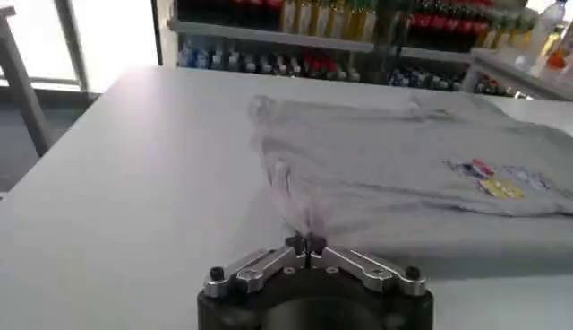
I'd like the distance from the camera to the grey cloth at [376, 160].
~15.2 inches.
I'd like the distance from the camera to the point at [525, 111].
~25.7 inches.
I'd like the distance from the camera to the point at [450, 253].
~10.3 inches.
